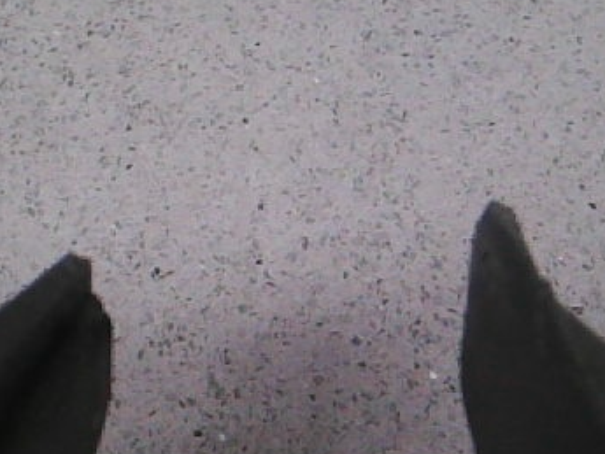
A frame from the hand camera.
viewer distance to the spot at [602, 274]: 289 millimeters
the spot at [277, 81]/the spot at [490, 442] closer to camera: The spot at [490, 442]
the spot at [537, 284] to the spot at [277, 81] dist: 219 millimeters
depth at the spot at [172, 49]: 312 millimeters
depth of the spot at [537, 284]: 102 millimeters
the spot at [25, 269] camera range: 282 millimeters
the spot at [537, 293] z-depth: 100 millimeters
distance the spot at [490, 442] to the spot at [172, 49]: 232 millimeters
